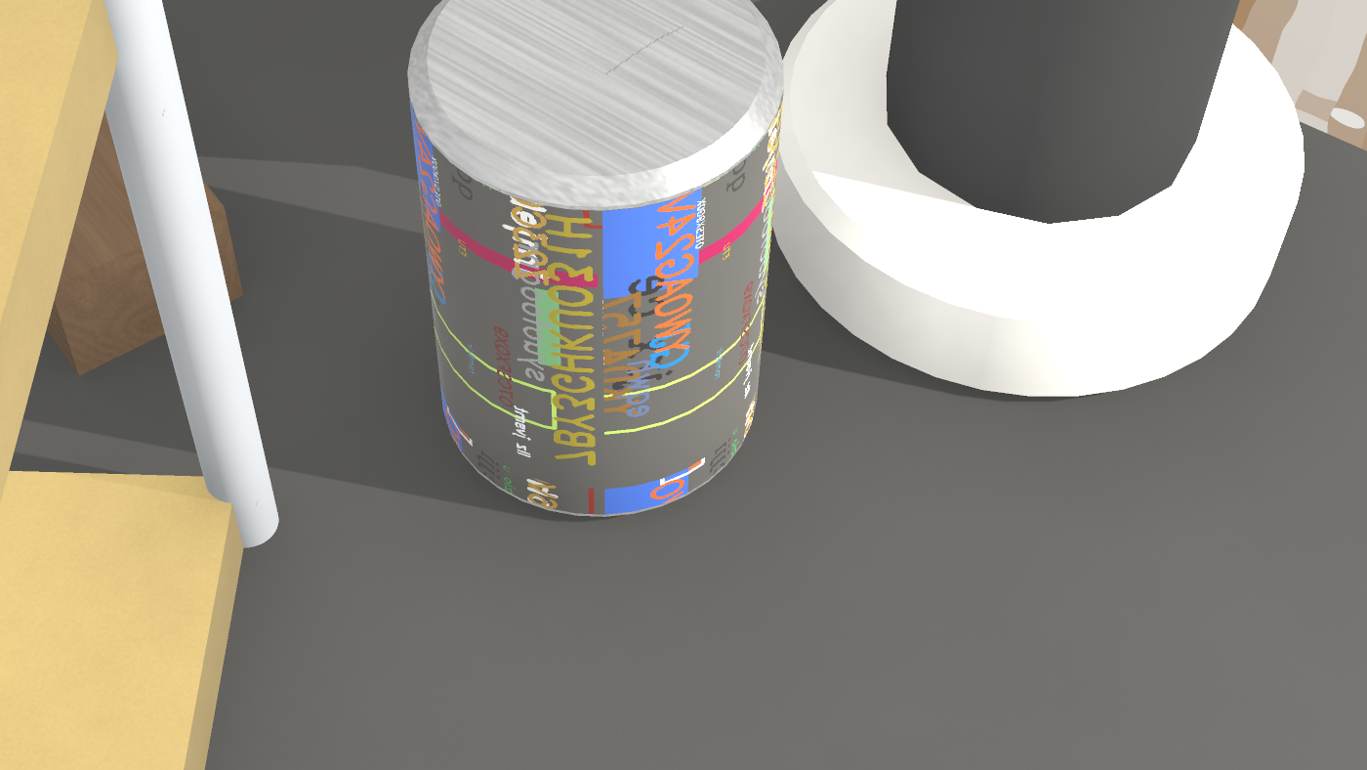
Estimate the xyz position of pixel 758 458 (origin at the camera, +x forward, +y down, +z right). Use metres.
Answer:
(0.485, 0.017, 0.017)

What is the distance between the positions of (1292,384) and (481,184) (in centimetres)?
21.8

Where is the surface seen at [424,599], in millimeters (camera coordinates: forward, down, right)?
(460, 47, -57)

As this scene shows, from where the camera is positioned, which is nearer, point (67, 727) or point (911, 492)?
point (67, 727)

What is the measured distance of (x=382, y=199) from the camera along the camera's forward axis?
53.2cm

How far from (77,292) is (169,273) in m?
0.093

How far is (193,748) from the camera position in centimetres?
42.2

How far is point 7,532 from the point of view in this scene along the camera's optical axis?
44.7 centimetres

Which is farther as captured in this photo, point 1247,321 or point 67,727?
point 1247,321

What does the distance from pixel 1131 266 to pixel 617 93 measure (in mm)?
141

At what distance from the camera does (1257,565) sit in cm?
47.1

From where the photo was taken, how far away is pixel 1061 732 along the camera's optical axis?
443mm

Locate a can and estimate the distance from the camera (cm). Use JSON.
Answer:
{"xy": [598, 237], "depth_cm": 39.6}

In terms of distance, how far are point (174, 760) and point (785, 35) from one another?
0.266 metres

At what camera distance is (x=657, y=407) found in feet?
1.449

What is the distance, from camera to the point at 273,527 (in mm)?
468

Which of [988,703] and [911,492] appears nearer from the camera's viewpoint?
[988,703]

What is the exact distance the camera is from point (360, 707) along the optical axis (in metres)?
0.443
